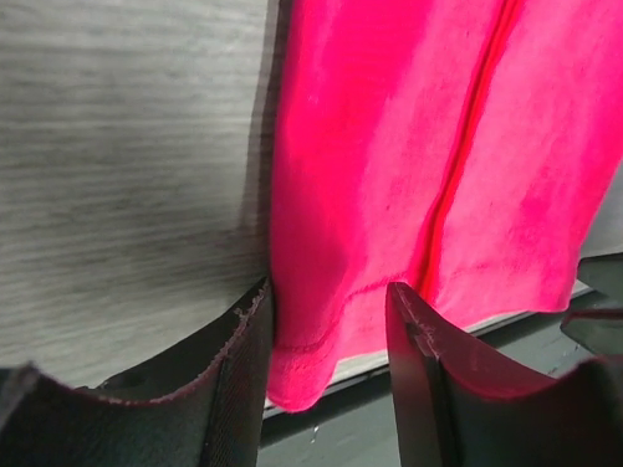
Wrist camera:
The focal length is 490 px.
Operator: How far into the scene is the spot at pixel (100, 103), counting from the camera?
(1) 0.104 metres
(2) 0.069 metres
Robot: (1) 0.104 metres
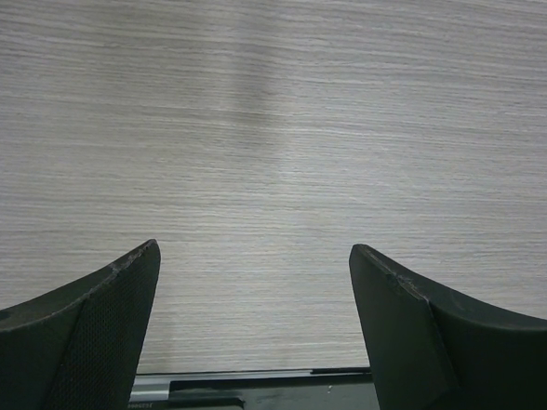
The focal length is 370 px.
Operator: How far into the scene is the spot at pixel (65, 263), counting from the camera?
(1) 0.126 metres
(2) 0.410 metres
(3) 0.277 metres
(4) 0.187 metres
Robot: (3) 0.277 metres
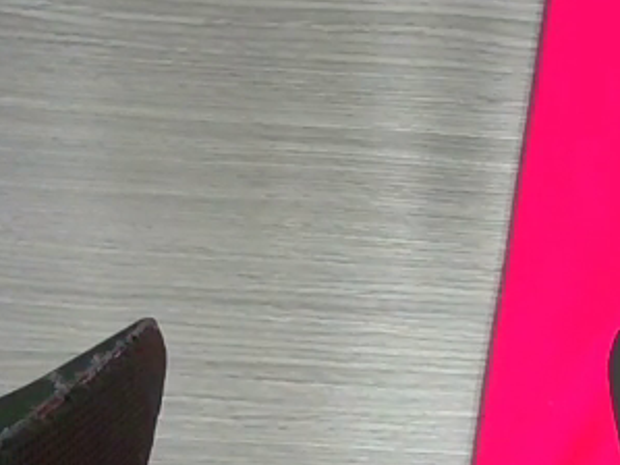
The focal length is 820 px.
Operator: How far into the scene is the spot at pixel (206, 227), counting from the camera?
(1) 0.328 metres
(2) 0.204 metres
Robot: (1) 0.328 metres
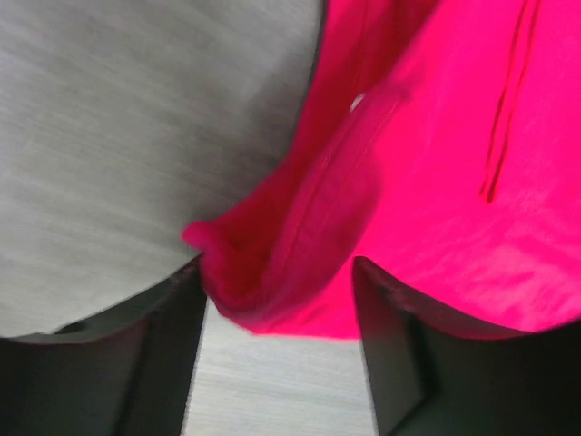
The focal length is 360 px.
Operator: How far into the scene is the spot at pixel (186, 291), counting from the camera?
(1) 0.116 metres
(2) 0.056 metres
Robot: (1) 0.116 metres
